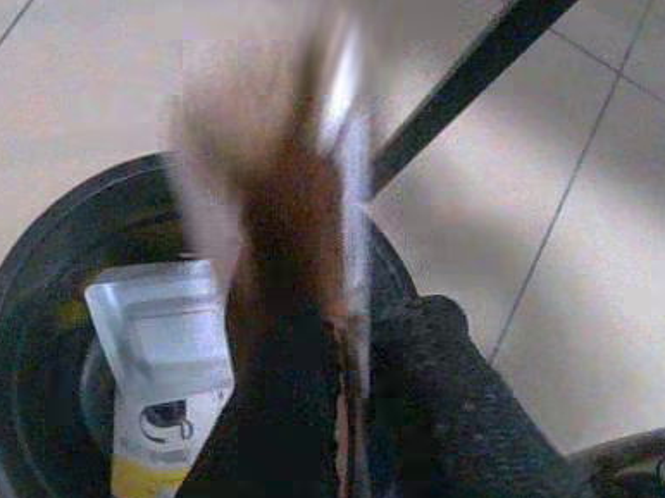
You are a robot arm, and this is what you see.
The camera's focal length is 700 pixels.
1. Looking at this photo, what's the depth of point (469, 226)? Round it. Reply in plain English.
The distance between the lens and point (469, 226) is 69 cm.
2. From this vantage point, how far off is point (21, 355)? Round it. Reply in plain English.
The camera is separated from point (21, 355) by 40 cm.
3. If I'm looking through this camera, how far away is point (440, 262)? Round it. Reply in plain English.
Point (440, 262) has a depth from the camera of 68 cm.
